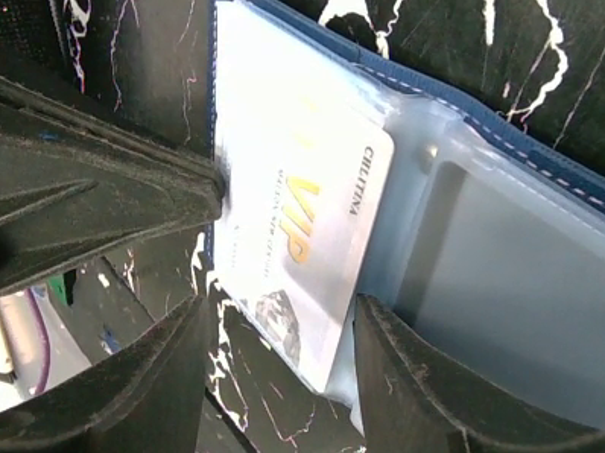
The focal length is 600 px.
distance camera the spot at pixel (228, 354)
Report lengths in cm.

24.1 cm

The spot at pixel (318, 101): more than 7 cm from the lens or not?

yes

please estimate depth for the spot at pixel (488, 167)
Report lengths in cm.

11.0 cm

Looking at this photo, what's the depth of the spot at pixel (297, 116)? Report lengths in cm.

13.9 cm

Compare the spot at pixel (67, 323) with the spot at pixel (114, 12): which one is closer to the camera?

the spot at pixel (114, 12)

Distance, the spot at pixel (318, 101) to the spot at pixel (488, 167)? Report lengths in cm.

4.1 cm

